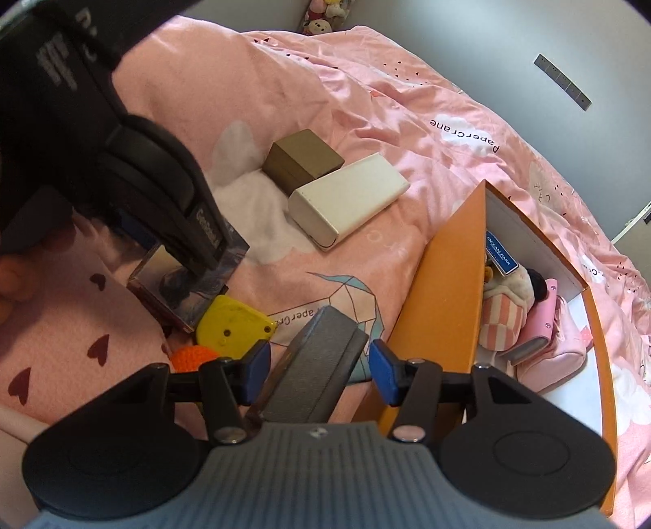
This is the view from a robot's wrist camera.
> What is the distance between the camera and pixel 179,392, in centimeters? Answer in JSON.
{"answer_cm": 8.1}
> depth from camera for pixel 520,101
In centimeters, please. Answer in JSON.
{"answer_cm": 131.6}
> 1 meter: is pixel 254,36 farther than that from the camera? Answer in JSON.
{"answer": false}
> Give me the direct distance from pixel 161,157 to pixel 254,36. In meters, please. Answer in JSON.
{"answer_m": 0.616}
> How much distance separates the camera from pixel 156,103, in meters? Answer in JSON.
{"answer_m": 0.171}
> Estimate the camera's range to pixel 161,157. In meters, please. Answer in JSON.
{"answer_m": 0.075}
